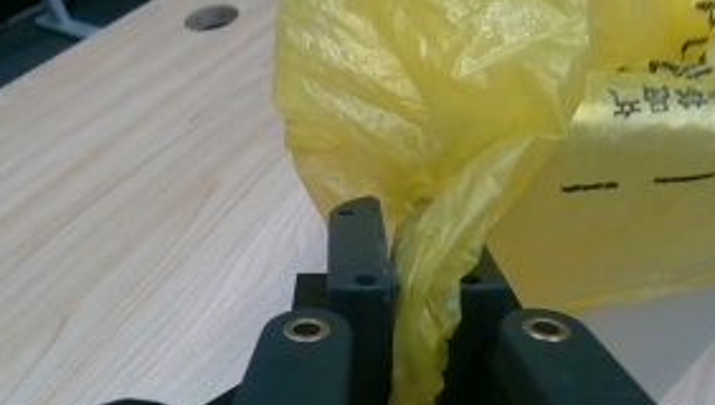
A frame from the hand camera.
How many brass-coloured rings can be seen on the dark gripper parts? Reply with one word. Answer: Two
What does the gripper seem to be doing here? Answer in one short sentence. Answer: It seems to be gripping part of a thin yellow plastic bag.
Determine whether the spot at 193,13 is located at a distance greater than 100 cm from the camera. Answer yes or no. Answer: no
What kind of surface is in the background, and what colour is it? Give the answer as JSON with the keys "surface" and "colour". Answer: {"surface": "wood-grain tabletop", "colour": "light beige"}
